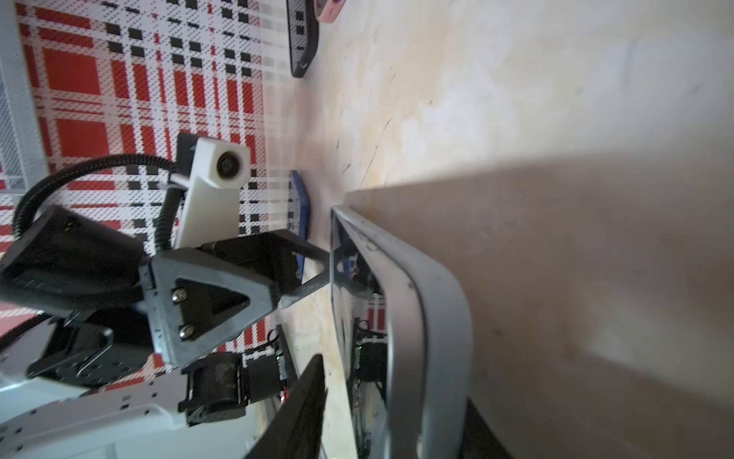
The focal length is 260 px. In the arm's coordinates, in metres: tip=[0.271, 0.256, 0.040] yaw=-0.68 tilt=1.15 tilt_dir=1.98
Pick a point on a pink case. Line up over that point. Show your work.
Pink case: at (325, 15)
Where the gripper would land: (435, 350)
Offset right in the picture: about -0.093 m
Offset up in the picture: about 0.183 m
Picture right, in the arm's axes = (cos(yaw), sin(yaw)) = (cos(-0.68), sin(-0.68)) = (0.778, -0.629)
Picture up, in the arm's axes = (-sin(yaw), cos(yaw)) = (0.629, 0.778)
Move = offset right * picture right + offset up * picture up = -0.093 * (0.778, -0.629) + 0.183 * (0.629, 0.778) = (0.043, 0.201) m
Goal = tip + move = (0.271, 0.256) + (0.043, 0.201) = (0.314, 0.457) m
Length of the move = sqrt(0.043^2 + 0.201^2) = 0.206 m
Lined up before moving (within 0.02 m)? 0.206 >= 0.02, so no
